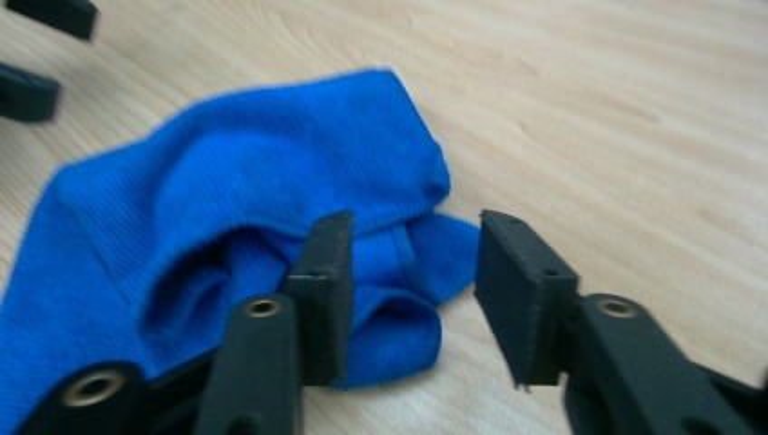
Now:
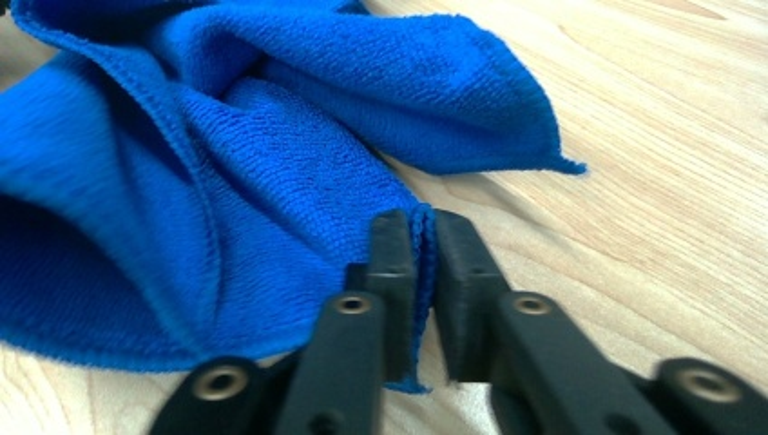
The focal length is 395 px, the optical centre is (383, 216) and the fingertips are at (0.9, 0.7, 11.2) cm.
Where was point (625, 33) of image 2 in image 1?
[578, 132]
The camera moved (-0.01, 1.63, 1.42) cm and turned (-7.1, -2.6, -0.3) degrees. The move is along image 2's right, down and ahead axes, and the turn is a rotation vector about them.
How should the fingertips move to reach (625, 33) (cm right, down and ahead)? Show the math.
Same point in image 1: (578, 132)
Lens distortion: small
Corrected for the turn = (578, 132) rotated by (7.1, 2.6, 0.3) degrees = (609, 78)
Disparity in y = 78 - 33 = 45 px
Pixels from centre = 78 - 216 = -138 px
Depth = (focal length · move down - pixels from centre · move ahead) / disparity = (395 · 1.63 - (-138) · 1.42) / 45 = (643.85 - (-195.96)) / 45 = 839.81 / 45 = 18.7 cm
Right of the camera ≈ 11.6 cm
Down from the camera ≈ -8.8 cm
Offset = (right, down, depth) - fingertips = (11.6, -8.8, 18.7) - (0.9, 0.7, 11.2) = (10.7, -9.5, 7.5) cm
Between the fingers? no
